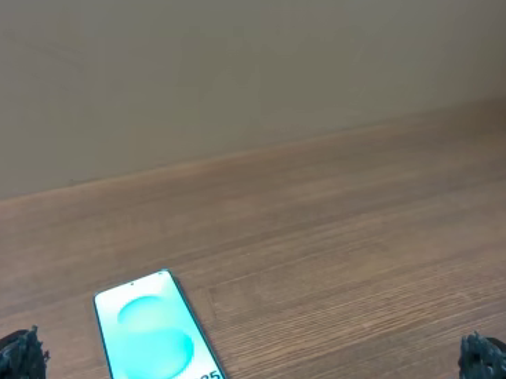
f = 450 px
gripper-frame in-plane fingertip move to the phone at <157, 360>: left 2.9 inches and down 6.6 inches
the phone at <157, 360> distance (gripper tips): 9.5 inches
